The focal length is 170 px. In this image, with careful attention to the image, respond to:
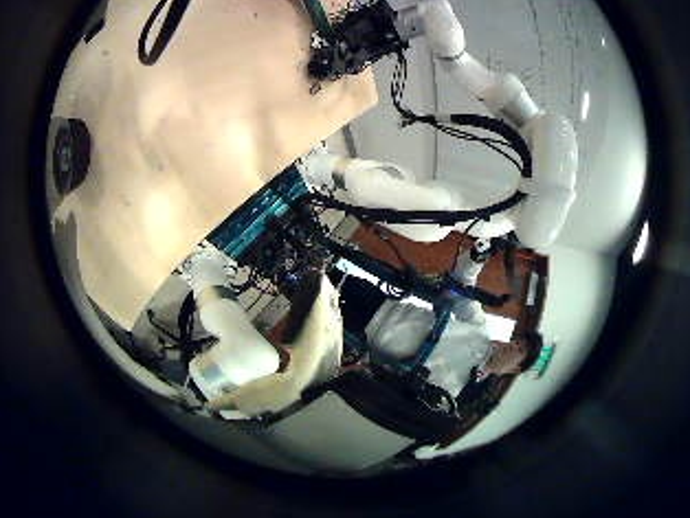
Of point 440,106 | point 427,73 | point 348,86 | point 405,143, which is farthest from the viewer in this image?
point 405,143

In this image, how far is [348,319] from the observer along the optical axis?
77.4cm

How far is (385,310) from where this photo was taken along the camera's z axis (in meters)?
0.747

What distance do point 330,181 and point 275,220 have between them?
0.201m

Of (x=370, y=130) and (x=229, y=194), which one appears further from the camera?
(x=370, y=130)

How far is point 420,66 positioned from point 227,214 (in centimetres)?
114.9

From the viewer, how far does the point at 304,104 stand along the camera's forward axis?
28.2 centimetres

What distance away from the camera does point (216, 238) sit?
1.248ft

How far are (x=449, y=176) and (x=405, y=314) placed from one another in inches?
40.56

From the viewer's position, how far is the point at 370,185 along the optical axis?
0.300 meters

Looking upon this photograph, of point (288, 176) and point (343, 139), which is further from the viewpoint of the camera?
point (343, 139)

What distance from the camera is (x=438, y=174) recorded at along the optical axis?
1078 millimetres

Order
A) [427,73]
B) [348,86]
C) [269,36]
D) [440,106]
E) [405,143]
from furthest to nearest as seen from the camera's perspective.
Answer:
[405,143] > [440,106] > [427,73] > [348,86] > [269,36]

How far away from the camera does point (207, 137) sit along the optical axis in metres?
0.199

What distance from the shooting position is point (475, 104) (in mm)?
467

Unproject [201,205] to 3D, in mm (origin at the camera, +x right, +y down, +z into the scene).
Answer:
(-301, -73, 273)

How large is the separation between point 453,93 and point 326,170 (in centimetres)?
90.1

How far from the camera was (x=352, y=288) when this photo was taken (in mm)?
922

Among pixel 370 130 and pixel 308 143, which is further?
pixel 370 130

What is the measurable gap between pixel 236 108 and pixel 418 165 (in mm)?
1310

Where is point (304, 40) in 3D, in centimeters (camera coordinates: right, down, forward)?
(-11.3, -49.4, 14.8)

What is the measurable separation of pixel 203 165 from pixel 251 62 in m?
0.242

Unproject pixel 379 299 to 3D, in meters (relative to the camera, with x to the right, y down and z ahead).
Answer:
(0.155, 0.199, 0.834)
